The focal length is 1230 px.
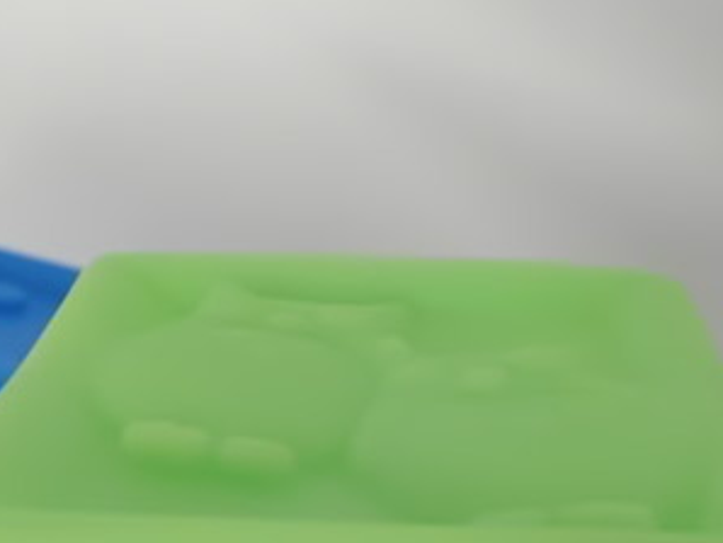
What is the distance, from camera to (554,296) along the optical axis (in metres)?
0.101

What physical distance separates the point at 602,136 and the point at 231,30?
7.3 cm

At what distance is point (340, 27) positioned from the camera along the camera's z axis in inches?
9.04

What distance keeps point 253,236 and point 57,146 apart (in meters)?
0.041

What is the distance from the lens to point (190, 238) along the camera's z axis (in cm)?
24.2

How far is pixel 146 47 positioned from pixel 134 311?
14.4cm

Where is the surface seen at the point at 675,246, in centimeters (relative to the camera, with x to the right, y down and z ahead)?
(6.2, -0.5, 24.0)

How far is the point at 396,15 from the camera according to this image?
229mm

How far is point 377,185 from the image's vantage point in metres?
0.238

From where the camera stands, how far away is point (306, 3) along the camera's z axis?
0.229 meters

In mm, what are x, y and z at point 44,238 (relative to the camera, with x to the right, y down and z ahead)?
(-62, -6, 243)

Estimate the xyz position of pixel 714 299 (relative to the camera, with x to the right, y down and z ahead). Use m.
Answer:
(0.070, 0.006, 0.243)

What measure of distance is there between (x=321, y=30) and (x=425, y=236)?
0.146ft

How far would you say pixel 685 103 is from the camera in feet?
0.761

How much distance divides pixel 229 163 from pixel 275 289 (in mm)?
140

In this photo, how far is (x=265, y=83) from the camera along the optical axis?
23.3 centimetres

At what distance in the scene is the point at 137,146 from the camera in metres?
0.237

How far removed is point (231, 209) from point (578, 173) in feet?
0.222
